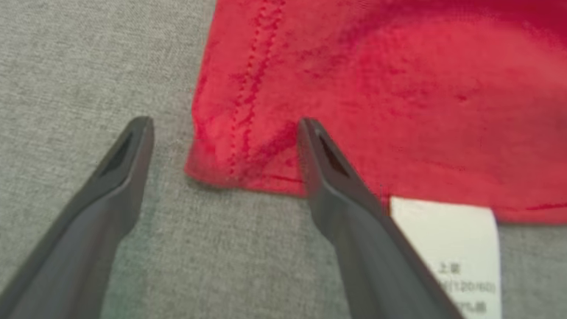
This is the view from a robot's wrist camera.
Could you estimate how far the surface at x=515, y=49 is from the camera? A rough figure will do. 119 mm
Estimate the distance that separates the surface at x=127, y=79 and the surface at x=96, y=126. A rough figure will do. 20 mm
Can you estimate how far the surface at x=51, y=153 is from the surface at x=163, y=197? A rough figure will do. 38 mm
